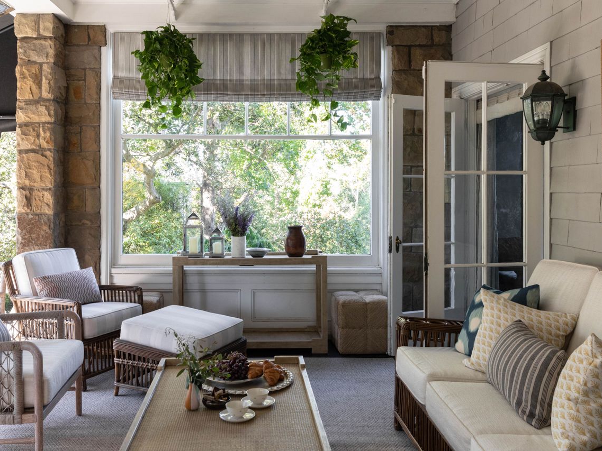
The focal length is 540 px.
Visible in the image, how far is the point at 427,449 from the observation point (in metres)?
2.53

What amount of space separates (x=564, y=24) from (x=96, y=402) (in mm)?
3566

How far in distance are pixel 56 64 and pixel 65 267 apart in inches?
67.1

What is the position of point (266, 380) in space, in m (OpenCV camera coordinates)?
(-0.16, 0.74, 2.58)

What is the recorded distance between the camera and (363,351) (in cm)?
441

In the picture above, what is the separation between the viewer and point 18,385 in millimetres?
2448

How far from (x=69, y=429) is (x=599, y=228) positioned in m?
3.00

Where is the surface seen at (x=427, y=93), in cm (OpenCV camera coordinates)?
(75, -78, 323)

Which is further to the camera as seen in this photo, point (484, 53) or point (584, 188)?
point (484, 53)

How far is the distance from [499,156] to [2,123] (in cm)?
419

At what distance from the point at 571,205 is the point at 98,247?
12.0 ft

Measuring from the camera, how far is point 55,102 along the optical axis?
14.5ft

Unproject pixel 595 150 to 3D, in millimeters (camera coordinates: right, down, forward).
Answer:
(1492, -381, 2794)

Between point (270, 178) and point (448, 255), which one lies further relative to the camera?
point (270, 178)

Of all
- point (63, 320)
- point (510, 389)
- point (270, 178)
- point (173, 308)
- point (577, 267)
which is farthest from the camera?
point (270, 178)

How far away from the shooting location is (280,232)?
16.3 feet

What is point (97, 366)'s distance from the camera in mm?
3672

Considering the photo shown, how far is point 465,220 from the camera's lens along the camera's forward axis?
3483 millimetres

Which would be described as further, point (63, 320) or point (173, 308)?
point (173, 308)

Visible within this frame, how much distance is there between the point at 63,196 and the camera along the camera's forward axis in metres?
4.64

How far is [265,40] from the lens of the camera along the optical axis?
474 cm

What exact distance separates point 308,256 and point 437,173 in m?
1.52

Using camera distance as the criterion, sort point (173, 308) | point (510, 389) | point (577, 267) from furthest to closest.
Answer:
point (173, 308), point (577, 267), point (510, 389)
